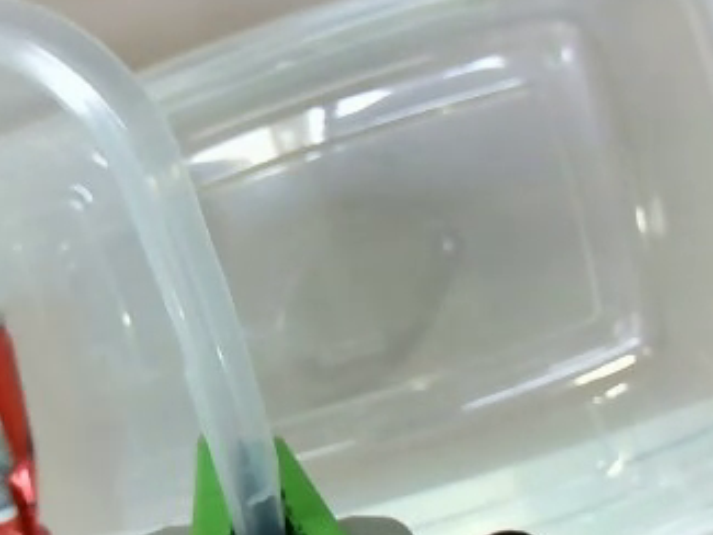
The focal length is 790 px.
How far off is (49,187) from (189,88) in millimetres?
74

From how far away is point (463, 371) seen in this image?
0.368 metres

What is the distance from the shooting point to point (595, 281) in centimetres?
36.1

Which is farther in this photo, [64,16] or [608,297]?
[608,297]

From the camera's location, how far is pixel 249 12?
1.078ft

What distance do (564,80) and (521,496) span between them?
0.200 m

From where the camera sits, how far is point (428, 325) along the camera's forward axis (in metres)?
0.362

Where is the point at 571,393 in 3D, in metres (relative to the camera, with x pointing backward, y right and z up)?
(-0.373, 0.105, -0.059)

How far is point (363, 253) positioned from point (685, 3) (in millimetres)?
191

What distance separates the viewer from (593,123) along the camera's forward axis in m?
0.345

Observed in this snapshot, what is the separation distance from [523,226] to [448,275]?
4.0 centimetres

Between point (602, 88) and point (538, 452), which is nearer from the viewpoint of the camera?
point (602, 88)

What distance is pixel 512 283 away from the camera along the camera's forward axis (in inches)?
14.16

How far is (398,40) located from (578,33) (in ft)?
0.266

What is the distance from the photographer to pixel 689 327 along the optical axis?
1.209 ft

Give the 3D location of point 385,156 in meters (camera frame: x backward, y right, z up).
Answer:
(-0.344, 0.013, 0.048)

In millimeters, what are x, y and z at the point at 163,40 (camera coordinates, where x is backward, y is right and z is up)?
(-329, -81, 99)

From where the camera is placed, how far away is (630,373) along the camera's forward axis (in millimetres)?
372

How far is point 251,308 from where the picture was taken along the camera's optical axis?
357 millimetres

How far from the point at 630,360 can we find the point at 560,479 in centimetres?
6.8
